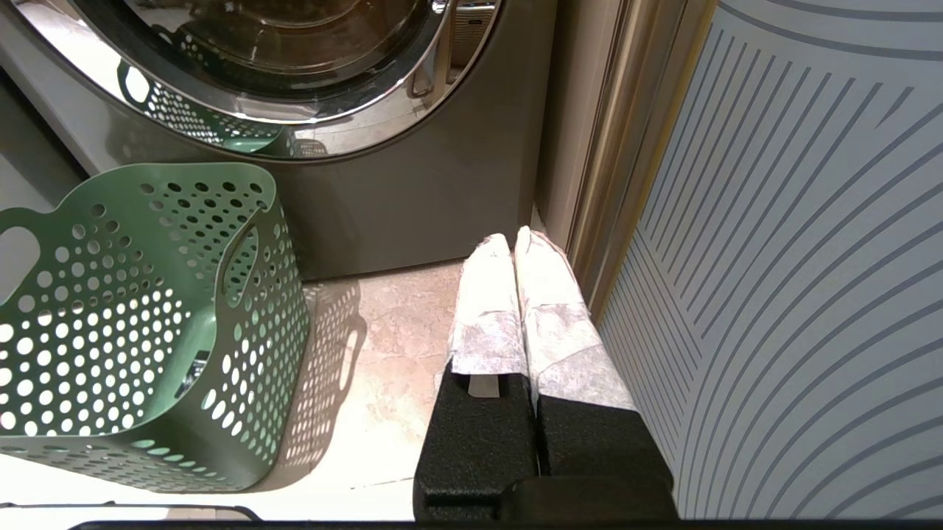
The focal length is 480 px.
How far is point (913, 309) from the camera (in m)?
0.185
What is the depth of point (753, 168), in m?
0.258
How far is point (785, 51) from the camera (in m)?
0.225
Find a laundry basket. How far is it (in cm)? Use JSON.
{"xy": [155, 321], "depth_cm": 75.0}
